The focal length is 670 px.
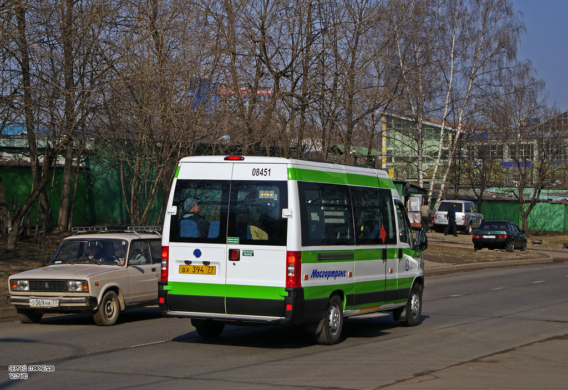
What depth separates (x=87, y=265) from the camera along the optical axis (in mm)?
11820

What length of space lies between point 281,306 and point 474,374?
2467 millimetres

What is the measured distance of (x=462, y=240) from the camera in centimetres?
3969

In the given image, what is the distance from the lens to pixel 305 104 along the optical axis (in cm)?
1970

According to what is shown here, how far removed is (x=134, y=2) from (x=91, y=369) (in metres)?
13.0

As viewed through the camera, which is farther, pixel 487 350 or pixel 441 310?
pixel 441 310

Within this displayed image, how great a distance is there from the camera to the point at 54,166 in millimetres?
23938

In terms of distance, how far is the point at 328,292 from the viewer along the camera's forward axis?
9.24 meters

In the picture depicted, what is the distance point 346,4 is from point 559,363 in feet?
48.6

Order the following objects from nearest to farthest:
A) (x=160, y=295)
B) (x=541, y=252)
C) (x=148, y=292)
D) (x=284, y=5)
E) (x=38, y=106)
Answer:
(x=160, y=295) < (x=148, y=292) < (x=38, y=106) < (x=284, y=5) < (x=541, y=252)

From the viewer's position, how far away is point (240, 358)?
853cm

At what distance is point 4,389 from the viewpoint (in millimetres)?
6609

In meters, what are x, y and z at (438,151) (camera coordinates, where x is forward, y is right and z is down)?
(43.12, 9.93, -2.78)

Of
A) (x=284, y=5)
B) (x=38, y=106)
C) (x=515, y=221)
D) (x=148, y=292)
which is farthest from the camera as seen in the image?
(x=515, y=221)

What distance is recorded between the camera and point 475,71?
3984cm

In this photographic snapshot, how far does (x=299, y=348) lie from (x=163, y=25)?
10969 mm

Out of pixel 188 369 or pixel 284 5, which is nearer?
pixel 188 369

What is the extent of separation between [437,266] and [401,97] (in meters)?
6.73

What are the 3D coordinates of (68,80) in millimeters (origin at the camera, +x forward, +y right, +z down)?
(16438, -5280, -2813)

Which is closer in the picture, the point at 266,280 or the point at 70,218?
the point at 266,280

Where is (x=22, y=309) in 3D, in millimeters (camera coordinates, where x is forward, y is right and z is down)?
(11227, -4377, 1912)

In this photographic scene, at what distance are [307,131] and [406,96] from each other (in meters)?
12.3

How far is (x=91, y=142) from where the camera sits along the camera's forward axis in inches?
701
